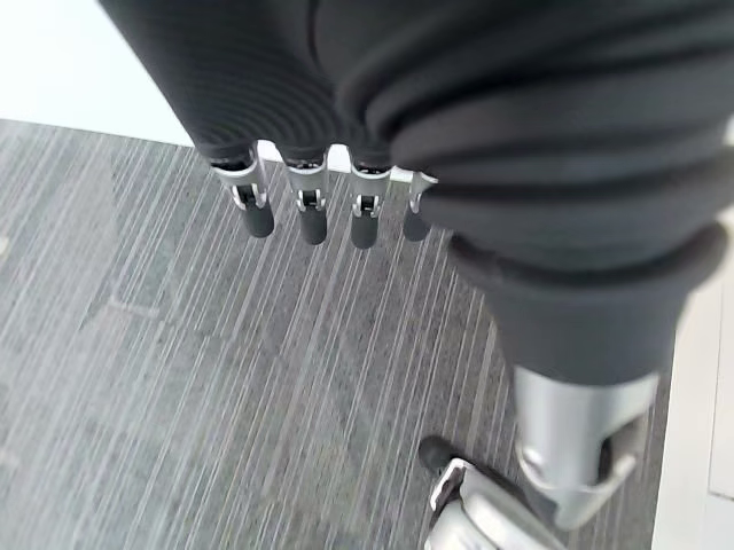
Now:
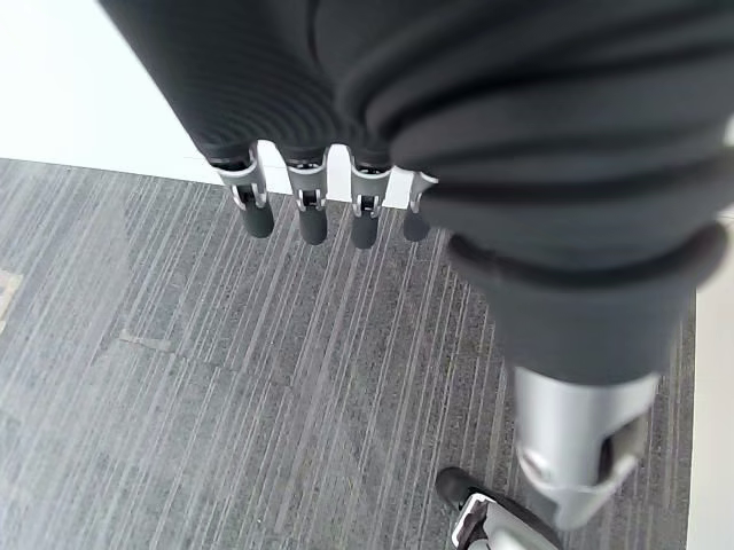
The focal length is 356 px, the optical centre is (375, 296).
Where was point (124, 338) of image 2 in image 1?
[112, 305]
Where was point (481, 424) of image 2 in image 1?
[464, 395]
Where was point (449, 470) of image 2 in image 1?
[431, 438]
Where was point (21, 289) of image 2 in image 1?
[6, 253]
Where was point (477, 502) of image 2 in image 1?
[456, 468]
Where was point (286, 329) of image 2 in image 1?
[275, 299]
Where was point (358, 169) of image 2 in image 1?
on the gripper
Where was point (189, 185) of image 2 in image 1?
[179, 148]
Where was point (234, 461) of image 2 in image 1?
[222, 426]
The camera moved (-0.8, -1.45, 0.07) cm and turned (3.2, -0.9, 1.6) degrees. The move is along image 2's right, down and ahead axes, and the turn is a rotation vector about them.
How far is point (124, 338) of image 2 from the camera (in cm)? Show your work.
Same point in image 1: (112, 305)
Lens distortion: small
Corrected for the turn = (112, 305) rotated by (-3.2, 0.9, -1.6) degrees = (120, 332)
Disparity in y = 332 - 338 = -6 px, too small to triangulate
Estimated depth: about 76.4 cm
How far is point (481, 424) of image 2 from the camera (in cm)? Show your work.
Same point in image 1: (464, 395)
Lens distortion: small
Corrected for the turn = (464, 395) rotated by (-3.2, 0.9, -1.6) degrees = (475, 415)
Disparity in y = 415 - 424 = -9 px, too small to triangulate
Estimated depth: about 59.1 cm
